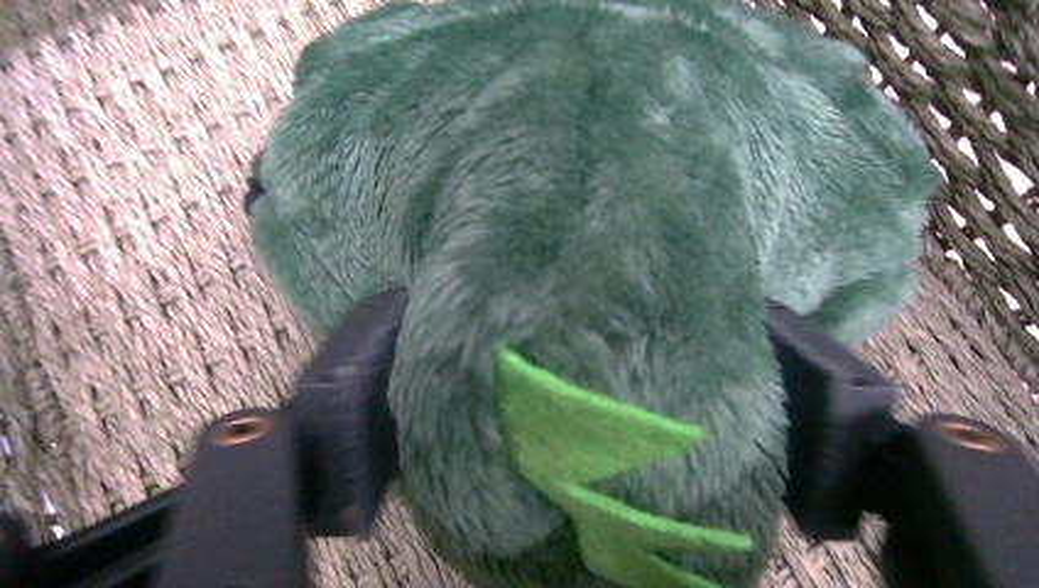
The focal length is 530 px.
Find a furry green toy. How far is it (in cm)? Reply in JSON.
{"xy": [608, 167], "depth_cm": 7.8}
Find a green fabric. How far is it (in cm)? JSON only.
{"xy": [586, 437], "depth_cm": 6.8}
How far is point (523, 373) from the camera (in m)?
0.069
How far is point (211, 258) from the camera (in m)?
0.167
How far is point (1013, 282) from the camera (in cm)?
14.7
